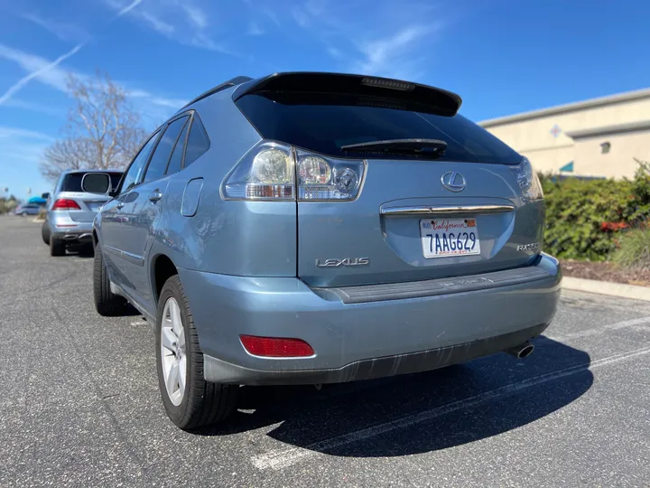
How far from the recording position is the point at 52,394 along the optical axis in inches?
113

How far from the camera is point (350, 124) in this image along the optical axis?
232cm

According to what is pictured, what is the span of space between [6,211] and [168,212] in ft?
282

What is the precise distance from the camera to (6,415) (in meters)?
2.61

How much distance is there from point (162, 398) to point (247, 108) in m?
1.65

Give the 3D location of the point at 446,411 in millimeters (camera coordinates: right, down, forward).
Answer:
(685, 944, 2721)

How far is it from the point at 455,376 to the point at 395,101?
6.11ft

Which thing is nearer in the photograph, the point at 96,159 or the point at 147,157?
the point at 147,157

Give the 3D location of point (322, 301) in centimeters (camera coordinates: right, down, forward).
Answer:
(-1, 22, 189)

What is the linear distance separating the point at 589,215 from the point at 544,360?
542 centimetres

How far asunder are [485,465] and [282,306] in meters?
1.20

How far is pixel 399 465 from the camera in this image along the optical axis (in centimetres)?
216

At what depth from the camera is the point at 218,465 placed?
2.14m

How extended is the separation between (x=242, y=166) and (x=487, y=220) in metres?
1.22

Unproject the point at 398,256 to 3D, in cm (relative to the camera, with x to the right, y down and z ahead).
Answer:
(32, 5, 210)

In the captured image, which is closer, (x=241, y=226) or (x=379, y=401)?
(x=241, y=226)

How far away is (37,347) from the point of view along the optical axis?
3758 mm

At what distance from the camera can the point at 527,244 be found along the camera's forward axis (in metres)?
2.54

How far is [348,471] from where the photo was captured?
6.94ft

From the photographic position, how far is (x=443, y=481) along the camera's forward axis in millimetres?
2043

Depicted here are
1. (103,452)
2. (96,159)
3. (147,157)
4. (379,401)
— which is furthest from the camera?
(96,159)

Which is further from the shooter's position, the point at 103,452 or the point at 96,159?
the point at 96,159

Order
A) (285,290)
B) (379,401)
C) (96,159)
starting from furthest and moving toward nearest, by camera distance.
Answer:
(96,159), (379,401), (285,290)
